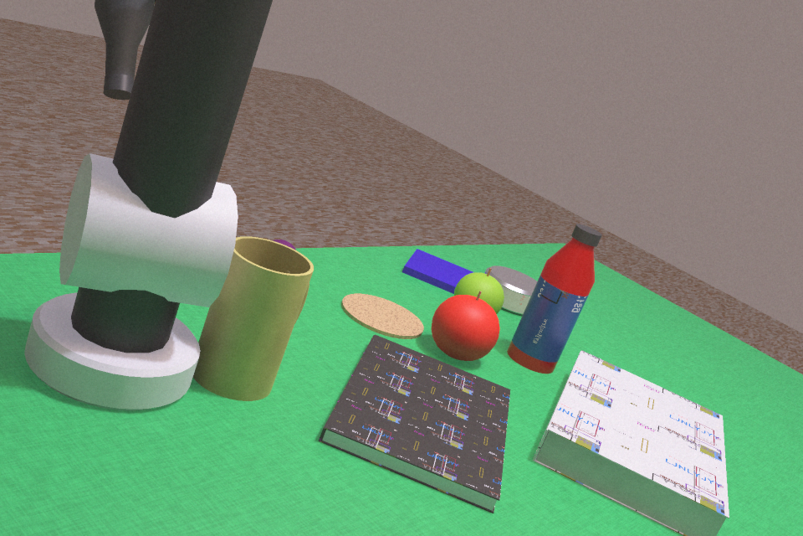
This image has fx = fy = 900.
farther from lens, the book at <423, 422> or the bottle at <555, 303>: the bottle
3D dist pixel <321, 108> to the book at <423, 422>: 5.447 m
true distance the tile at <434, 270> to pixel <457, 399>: 0.366 m
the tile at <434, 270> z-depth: 1.182 m
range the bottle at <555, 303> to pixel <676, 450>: 0.206 m
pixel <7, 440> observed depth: 0.574 m
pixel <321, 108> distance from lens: 6.054 m
